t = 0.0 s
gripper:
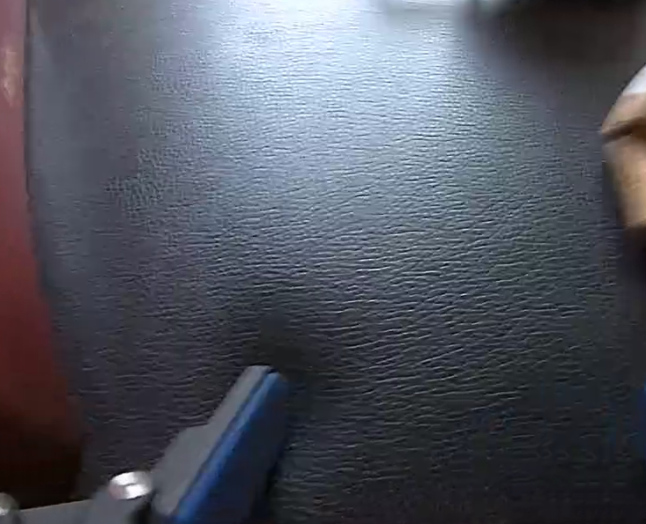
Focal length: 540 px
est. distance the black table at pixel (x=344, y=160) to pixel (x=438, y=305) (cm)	5.4
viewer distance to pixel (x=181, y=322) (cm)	14.4
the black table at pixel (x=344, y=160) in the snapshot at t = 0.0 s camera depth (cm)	16.4
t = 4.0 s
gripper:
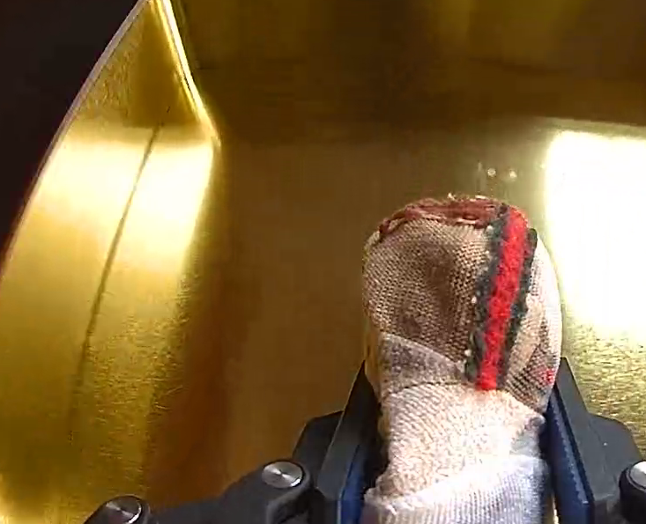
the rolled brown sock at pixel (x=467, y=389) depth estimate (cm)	9.4
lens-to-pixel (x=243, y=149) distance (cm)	21.3
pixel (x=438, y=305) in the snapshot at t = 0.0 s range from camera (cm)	14.0
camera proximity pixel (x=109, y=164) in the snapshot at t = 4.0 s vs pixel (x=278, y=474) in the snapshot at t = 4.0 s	pixel (x=278, y=474) in the snapshot at t = 4.0 s
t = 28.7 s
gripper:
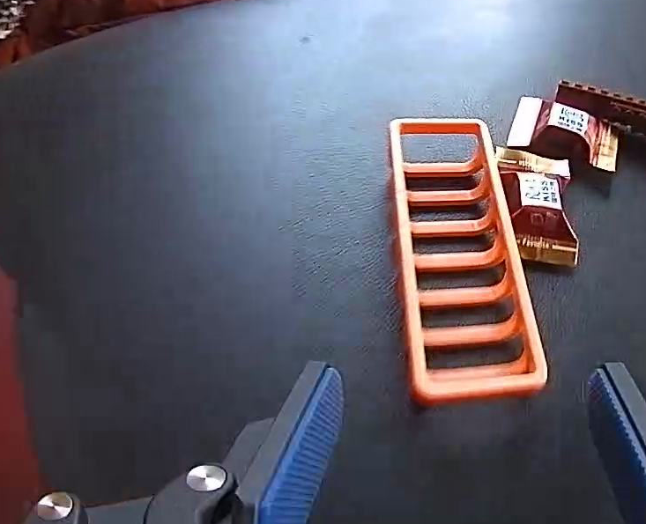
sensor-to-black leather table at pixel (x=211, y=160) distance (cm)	28.3
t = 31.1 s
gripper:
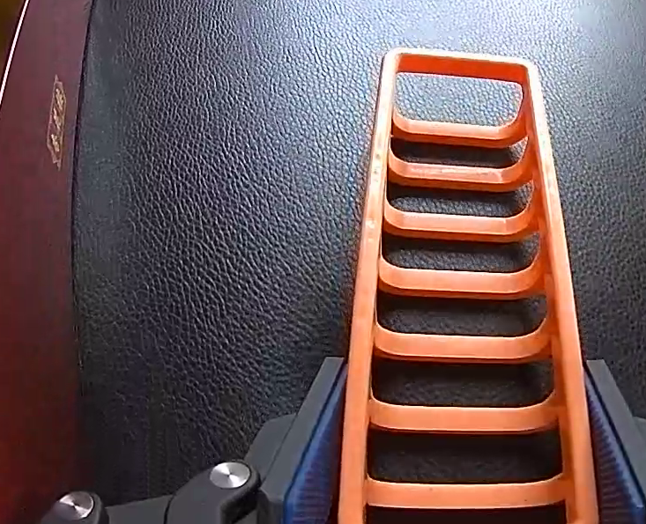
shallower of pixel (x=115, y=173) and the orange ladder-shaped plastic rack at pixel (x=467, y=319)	orange ladder-shaped plastic rack at pixel (x=467, y=319)
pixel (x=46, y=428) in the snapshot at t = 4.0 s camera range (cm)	14.5
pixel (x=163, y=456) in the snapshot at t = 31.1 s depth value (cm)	13.0
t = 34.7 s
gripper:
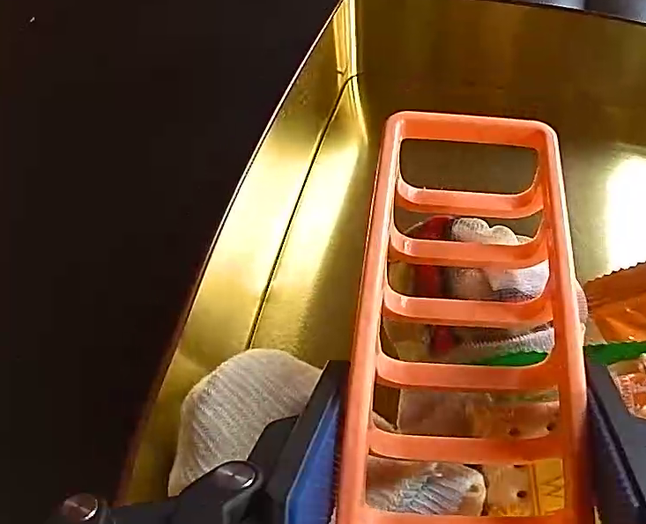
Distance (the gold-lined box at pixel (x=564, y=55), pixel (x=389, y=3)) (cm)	8.8
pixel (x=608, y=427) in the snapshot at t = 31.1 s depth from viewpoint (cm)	8.6
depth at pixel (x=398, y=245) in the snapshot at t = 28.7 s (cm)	22.8
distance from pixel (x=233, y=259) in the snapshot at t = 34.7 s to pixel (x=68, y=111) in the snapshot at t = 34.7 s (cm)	22.1
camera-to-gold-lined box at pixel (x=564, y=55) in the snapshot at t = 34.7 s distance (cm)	22.5
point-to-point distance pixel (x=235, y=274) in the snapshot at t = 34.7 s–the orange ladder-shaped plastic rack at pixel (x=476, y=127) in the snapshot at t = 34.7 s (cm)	8.5
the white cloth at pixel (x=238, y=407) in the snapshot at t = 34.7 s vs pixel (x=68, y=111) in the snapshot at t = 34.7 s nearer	white cloth at pixel (x=238, y=407) in the snapshot at t = 34.7 s
